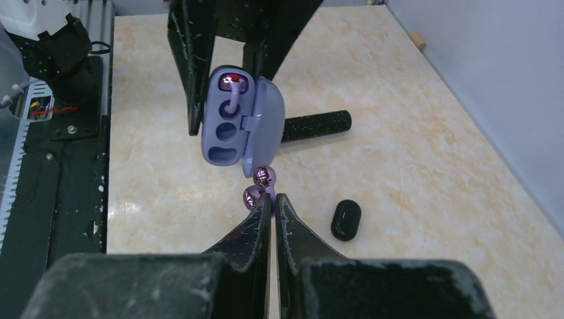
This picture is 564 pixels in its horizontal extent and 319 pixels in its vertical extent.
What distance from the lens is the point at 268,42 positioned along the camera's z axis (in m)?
0.170

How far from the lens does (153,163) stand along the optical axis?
1.518ft

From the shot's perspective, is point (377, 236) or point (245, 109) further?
point (377, 236)

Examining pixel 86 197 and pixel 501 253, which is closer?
pixel 86 197

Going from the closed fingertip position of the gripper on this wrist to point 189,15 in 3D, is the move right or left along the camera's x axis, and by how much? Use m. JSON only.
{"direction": "left", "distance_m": 0.045}

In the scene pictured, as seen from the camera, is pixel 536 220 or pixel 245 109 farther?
pixel 536 220

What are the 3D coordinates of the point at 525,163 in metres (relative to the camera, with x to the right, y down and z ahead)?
(0.469, 0.003, 0.549)

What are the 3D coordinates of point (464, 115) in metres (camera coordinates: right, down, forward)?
(0.392, -0.098, 0.613)

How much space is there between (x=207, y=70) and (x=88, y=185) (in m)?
0.370

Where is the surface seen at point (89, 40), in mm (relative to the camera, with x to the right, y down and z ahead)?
(-298, -186, 439)

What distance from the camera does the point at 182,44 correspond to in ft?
0.605

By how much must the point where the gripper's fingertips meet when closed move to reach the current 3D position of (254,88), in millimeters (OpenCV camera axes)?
(-13, -64, 23)

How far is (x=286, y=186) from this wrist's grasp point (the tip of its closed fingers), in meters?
0.323

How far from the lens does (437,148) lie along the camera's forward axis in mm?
553

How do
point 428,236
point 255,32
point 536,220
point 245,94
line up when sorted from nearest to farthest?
point 245,94 < point 255,32 < point 428,236 < point 536,220

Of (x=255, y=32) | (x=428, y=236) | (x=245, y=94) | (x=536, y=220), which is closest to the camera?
(x=245, y=94)

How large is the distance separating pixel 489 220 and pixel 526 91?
0.255m

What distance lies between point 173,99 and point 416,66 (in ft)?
1.820

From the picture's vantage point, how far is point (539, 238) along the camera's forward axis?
0.477 metres

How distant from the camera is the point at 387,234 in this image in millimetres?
448

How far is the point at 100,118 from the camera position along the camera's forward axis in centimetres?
49.1

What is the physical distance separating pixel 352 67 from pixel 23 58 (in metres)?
0.585

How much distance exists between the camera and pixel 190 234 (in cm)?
41.2

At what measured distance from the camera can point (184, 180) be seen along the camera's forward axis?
0.455 metres

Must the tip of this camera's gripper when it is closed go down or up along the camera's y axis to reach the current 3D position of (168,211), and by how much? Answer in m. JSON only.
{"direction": "down", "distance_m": 0.054}

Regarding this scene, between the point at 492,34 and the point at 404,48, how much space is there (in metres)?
0.189

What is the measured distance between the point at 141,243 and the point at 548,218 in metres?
0.683
